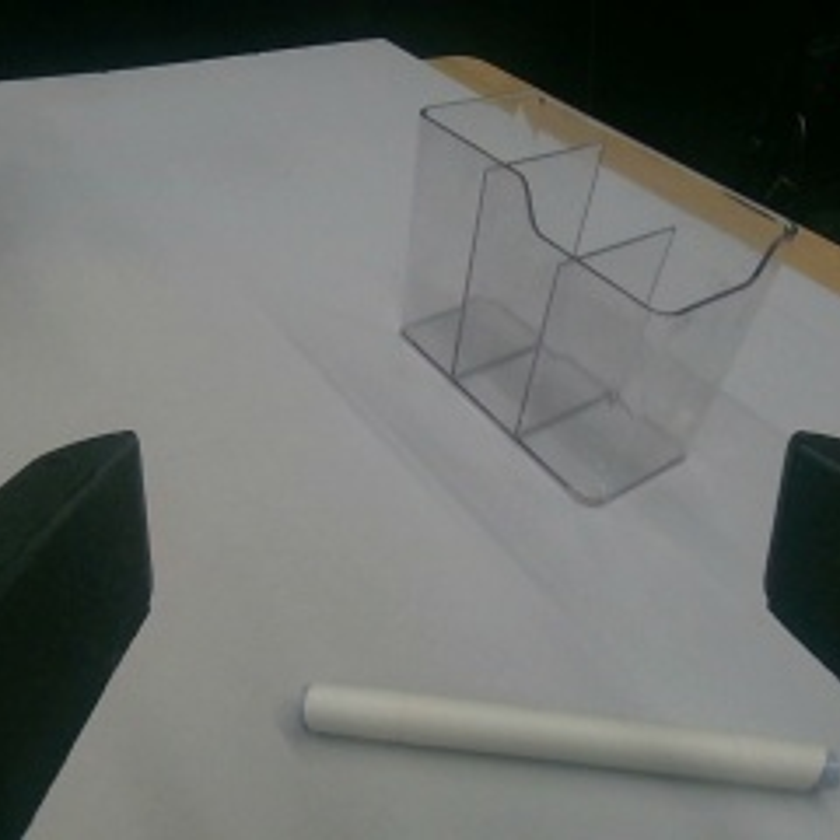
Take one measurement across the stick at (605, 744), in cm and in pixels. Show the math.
True size: about 14.7 cm
Endpoints: (301, 706), (839, 774)
Size in pixels = sqrt((839 - 301)^2 + (774 - 706)^2) = 542 px
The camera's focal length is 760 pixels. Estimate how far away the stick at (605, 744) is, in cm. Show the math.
Distance = focal length * true size / size in pixels = 760 * 14.7 / 542 = 20.6 cm
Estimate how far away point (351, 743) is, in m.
0.207
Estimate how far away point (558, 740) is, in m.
0.202
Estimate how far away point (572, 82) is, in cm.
150.0
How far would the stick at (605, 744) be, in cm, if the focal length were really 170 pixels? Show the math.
Distance = focal length * true size / size in pixels = 170 * 14.7 / 542 = 4.6 cm
